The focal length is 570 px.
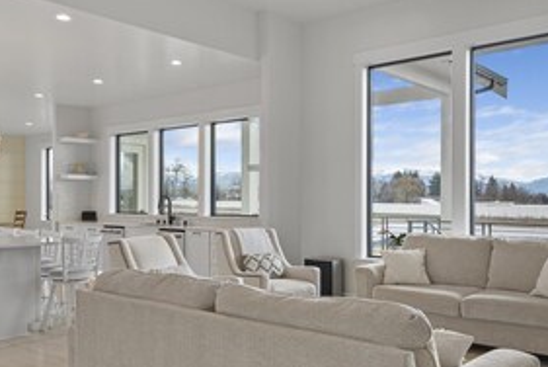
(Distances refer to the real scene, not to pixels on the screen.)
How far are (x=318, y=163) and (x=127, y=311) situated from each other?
14.7ft

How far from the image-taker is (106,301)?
2.64m

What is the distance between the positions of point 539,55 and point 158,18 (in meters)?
3.64

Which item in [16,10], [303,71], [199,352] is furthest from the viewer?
[303,71]

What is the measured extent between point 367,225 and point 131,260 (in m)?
2.79

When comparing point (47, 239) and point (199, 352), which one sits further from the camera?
point (47, 239)

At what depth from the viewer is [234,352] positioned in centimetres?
203

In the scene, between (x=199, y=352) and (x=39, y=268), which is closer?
(x=199, y=352)

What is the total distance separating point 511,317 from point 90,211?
8.07 m

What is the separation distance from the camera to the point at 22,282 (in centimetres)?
520

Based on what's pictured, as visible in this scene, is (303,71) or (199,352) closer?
(199,352)

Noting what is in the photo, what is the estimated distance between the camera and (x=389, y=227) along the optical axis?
20.9ft

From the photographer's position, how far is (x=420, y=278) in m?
5.04

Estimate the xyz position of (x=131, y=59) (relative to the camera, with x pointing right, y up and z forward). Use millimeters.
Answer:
(-1616, 1412, 6703)

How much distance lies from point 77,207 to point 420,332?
9.46m

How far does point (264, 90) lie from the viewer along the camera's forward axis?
6639mm

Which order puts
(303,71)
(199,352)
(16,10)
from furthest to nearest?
(303,71) → (16,10) → (199,352)

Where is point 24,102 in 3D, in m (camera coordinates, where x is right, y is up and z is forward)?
(-4.08, 1.31, 9.68)

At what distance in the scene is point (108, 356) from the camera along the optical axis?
2601 millimetres

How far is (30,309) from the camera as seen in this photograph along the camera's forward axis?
5247 millimetres

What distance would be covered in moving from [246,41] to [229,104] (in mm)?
1862

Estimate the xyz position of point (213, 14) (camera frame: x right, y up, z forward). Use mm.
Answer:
(-620, 1768, 6113)

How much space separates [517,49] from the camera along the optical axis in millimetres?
5464
